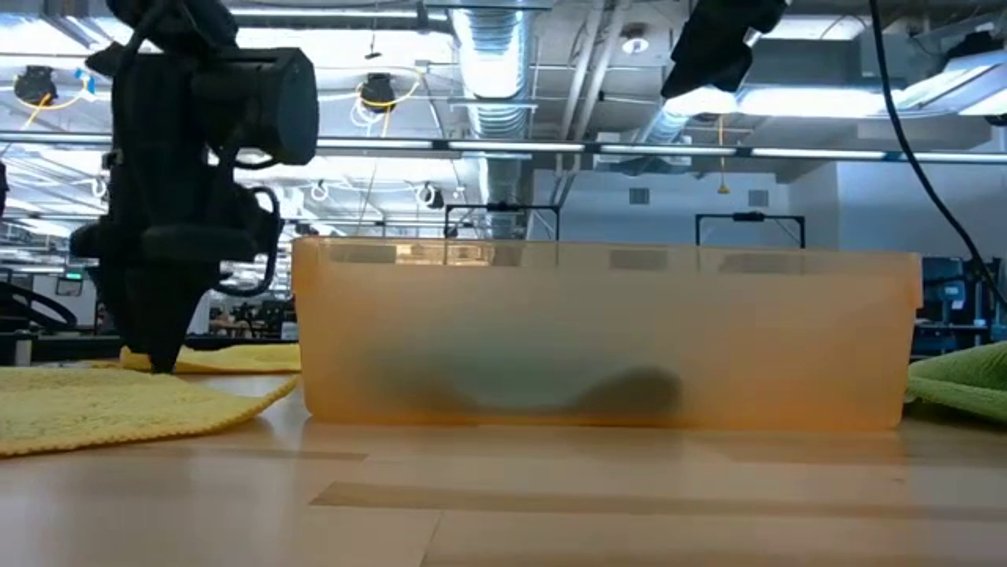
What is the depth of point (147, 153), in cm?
33.5
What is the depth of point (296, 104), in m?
0.345
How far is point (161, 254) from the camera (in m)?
0.283
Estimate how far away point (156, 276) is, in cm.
33.0
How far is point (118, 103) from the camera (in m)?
0.338
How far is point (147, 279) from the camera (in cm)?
32.2
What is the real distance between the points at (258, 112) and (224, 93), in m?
0.025
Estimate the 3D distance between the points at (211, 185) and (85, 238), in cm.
10.4
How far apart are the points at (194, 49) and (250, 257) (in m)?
0.151
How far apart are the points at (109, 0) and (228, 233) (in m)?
0.186
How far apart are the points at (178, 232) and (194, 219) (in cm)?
1.2
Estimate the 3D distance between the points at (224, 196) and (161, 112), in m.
0.065
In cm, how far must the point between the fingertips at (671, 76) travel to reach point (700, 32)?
3.7
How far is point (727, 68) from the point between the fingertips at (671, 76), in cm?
6.3
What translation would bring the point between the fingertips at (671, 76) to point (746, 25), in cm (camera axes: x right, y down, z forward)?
6.8, -4.9, 2.2
